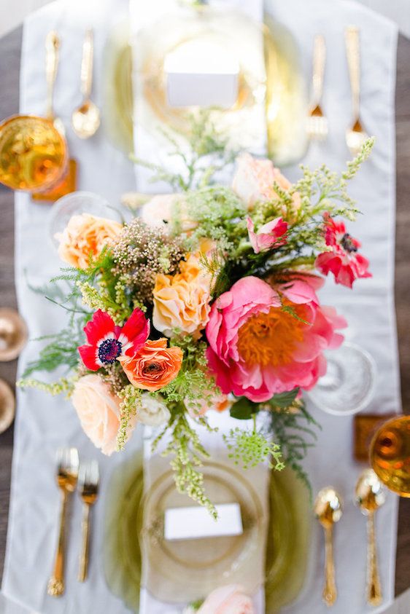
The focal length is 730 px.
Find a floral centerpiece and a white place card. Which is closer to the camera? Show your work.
Floral centerpiece: at (206, 310), depth ≈ 72.3 cm
White place card: at (202, 522), depth ≈ 95.9 cm
Depths: 72.3 < 95.9
Closer: floral centerpiece
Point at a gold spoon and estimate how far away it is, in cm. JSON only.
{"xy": [369, 507], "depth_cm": 98.6}
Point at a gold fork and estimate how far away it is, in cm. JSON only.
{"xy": [66, 490], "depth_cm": 98.5}
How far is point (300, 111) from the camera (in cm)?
104.3
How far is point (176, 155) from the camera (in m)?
1.01
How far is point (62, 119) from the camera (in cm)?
102.6
